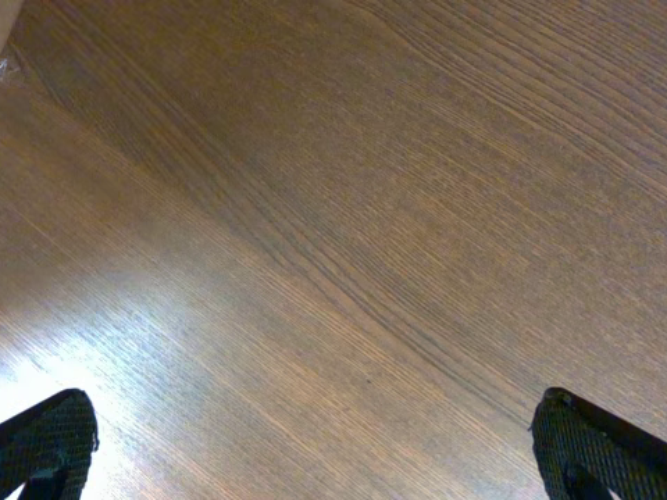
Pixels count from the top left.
The distance between the camera and point 388,86 comes out to 30.4 centimeters.
The estimated depth of point 569,457 from the camera is 8.4 centimeters.
The z-distance from the camera to point 368,170 is 31.0 centimeters.
The depth of point 336,424 is 32.7 centimeters.
Of point 18,86 and point 487,245, the camera is farther from point 18,86.
